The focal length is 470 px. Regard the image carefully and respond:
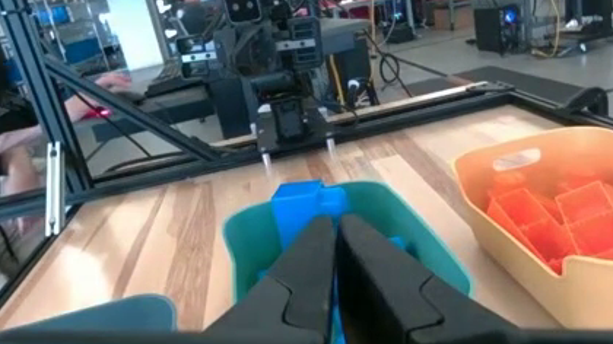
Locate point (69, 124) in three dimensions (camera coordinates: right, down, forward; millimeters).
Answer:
(-378, -75, 728)

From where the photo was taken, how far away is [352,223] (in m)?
0.101

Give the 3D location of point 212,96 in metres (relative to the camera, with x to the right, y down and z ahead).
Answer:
(-0.236, -0.188, 1.158)

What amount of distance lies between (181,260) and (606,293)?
1.310 ft

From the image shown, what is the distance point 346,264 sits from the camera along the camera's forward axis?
8.6 centimetres

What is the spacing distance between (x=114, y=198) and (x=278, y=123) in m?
0.296

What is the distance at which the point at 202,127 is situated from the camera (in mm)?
1200

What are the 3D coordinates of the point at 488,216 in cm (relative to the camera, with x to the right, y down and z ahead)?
(15.1, 3.7, 39.7)

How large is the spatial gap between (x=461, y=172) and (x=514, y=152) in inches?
2.28

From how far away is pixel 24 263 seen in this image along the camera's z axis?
590 mm

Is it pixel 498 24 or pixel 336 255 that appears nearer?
pixel 336 255

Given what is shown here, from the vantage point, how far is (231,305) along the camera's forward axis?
0.429 metres

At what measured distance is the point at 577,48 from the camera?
168.42 inches

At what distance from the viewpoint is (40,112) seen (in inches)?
27.85

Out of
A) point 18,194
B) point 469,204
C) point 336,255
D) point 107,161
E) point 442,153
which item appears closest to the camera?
point 336,255

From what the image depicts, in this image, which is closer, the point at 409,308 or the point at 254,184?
the point at 409,308

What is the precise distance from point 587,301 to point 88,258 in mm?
524

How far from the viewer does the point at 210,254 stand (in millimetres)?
522

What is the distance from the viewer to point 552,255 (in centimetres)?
34.6

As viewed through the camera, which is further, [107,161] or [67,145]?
[107,161]

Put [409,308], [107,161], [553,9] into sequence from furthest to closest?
[553,9]
[107,161]
[409,308]

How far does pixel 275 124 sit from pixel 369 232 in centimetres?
69.5

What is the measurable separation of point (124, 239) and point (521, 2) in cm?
491.5
